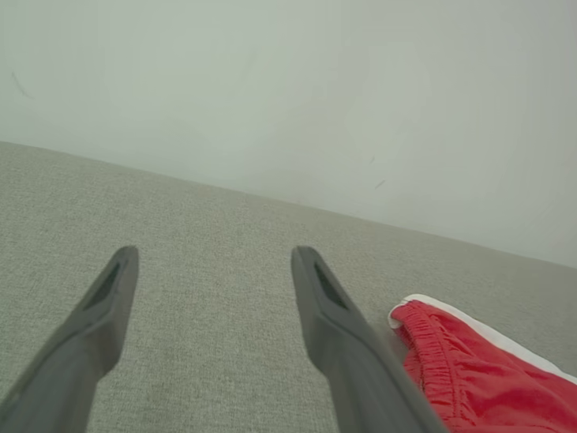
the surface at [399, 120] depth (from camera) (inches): 24.0
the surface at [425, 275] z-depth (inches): 16.2
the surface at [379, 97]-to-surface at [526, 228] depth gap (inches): 7.1
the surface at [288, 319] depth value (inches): 10.9
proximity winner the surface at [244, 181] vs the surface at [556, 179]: surface at [244, 181]
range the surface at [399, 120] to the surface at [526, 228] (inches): 13.4
